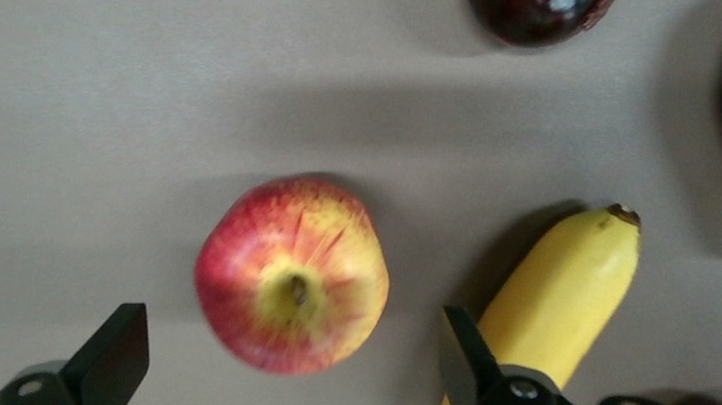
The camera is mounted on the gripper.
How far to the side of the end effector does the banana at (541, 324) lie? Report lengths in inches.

Right by 3.9 in

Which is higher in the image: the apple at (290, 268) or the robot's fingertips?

The apple at (290, 268)

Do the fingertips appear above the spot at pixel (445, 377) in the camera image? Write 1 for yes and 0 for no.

1

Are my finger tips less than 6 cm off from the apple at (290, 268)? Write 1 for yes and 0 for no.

1

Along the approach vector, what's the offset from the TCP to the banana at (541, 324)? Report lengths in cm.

3.8 cm

